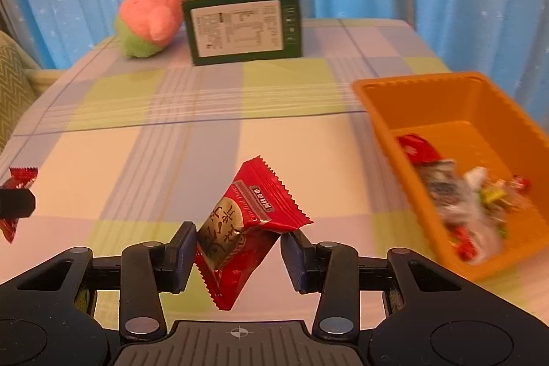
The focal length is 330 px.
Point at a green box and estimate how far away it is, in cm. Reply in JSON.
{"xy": [251, 21], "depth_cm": 54.4}
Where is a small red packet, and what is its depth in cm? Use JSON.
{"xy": [255, 208], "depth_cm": 13.1}
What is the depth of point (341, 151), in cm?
38.7
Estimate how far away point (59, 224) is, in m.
0.350
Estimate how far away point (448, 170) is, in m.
0.304
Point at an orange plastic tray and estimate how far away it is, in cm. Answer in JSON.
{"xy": [467, 118], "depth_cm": 39.0}
